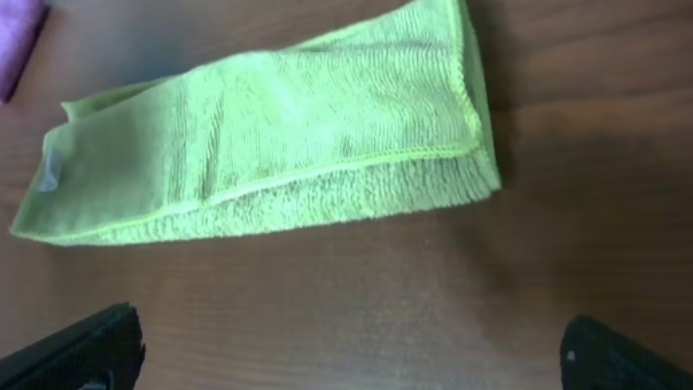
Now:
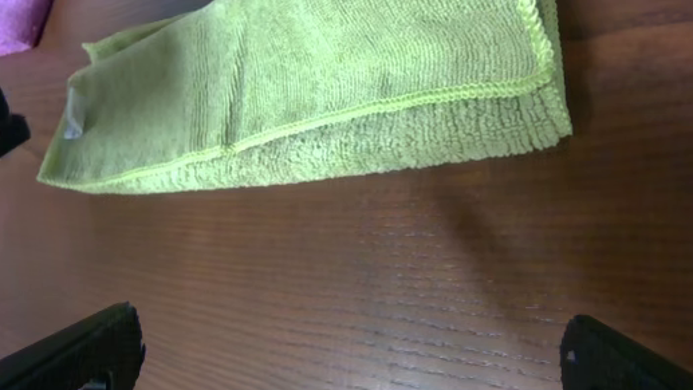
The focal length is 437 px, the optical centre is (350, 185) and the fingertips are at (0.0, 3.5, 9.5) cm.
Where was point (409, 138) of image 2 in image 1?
[368, 192]
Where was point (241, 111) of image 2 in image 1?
[217, 168]
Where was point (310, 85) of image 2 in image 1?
[281, 145]
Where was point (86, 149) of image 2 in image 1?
[60, 202]
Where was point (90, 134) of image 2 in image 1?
[65, 188]
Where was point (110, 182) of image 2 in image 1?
[85, 234]
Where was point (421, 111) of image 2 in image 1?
[378, 168]
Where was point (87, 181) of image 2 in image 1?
[61, 233]
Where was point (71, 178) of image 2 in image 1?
[45, 231]
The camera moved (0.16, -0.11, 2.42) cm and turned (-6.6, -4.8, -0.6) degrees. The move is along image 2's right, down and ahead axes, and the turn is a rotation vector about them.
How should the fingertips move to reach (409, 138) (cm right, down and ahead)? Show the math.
Match in image 1: (368, 192)
Lens distortion: small
With the camera's turn undone = (368, 192) rotated by (6.6, 4.8, 0.6) degrees = (405, 142)
Disparity in x = 405 − 409 = -4 px, too small to triangulate
Estimated depth ≈ 15.6 cm
Right of the camera = (x − centre x) × depth ÷ focal length = (409 − 350) × 15.6 ÷ 437 = 2.1 cm
Down from the camera = (y − centre y) × depth ÷ focal length = (138 − 185) × 15.6 ÷ 437 = -1.7 cm
Offset = (right, down, depth) − fingertips = (2.1, -1.7, 15.6) − (0.0, 3.5, 9.5) = (2.1, -5.2, 6.1) cm
If I closed now, would that point be between the fingertips? no
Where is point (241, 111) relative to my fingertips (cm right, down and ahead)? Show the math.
Match in image 1: (217, 168)
Lens distortion: small
With the camera's turn undone = (217, 168) rotated by (6.6, 4.8, 0.6) degrees = (255, 117)
Disparity in x = 255 − 241 = 14 px
Pixels from centre = 255 − 350 = -95 px
Depth = (focal length × move right − pixels from centre × move ahead) ÷ disparity = (437 × 0.16 − (-95) × 2.42) ÷ 14 = (69.92 − (-229.9)) ÷ 14 = 299.82 ÷ 14 = 21.4 cm
Right of the camera = (x − centre x) × depth ÷ focal length = (241 − 350) × 21.4 ÷ 437 = -5.3 cm
Down from the camera = (y − centre y) × depth ÷ focal length = (111 − 185) × 21.4 ÷ 437 = -3.6 cm
Offset = (right, down, depth) − fingertips = (-5.3, -3.6, 21.4) − (0.0, 3.5, 9.5) = (-5.3, -7.1, 11.9) cm
If I closed now, would that point be between the fingertips? no
